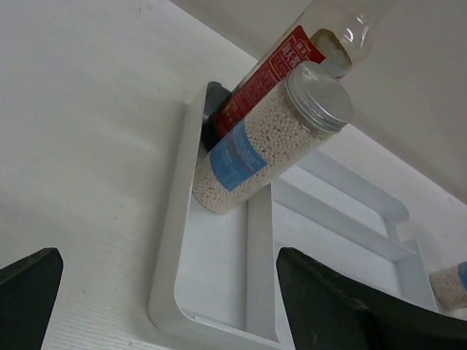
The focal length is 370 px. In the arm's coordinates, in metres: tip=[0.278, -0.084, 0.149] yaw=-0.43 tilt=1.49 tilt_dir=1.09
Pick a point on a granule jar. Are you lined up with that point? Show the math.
Granule jar: at (262, 148)
Going straight down, the gripper lands at: (64, 337)
Gap right in the picture ~ 0.103 m
Gap up in the picture ~ 0.138 m
Picture right, in the arm's axes = (cos(yaw), sin(yaw)) = (cos(-0.43), sin(-0.43)) = (0.909, -0.417)
Picture up, in the arm's axes = (-sin(yaw), cos(yaw)) = (0.417, 0.909)
Move = gap right * picture right + gap up * picture up = 0.103 * (0.909, -0.417) + 0.138 * (0.417, 0.909) = (0.151, 0.082) m
Target = tip + move = (0.278, -0.084) + (0.151, 0.082) = (0.429, -0.002) m
Length of the move = sqrt(0.151**2 + 0.082**2) = 0.172 m
Lined up (within 0.02 m)? 0.172 >= 0.02, so no
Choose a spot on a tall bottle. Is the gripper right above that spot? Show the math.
Tall bottle: at (301, 48)
Going straight down, the gripper lands at: (64, 337)
Gap right in the picture ~ 0.108 m
Gap up in the picture ~ 0.209 m
Picture right, in the arm's axes = (cos(yaw), sin(yaw)) = (cos(-0.43), sin(-0.43)) = (0.909, -0.417)
Picture up, in the arm's axes = (-sin(yaw), cos(yaw)) = (0.417, 0.909)
Move = gap right * picture right + gap up * picture up = 0.108 * (0.909, -0.417) + 0.209 * (0.417, 0.909) = (0.185, 0.145) m
Target = tip + move = (0.278, -0.084) + (0.185, 0.145) = (0.463, 0.061) m
Length of the move = sqrt(0.185**2 + 0.145**2) = 0.235 m
Lined up (within 0.02 m)? 0.235 >= 0.02, so no
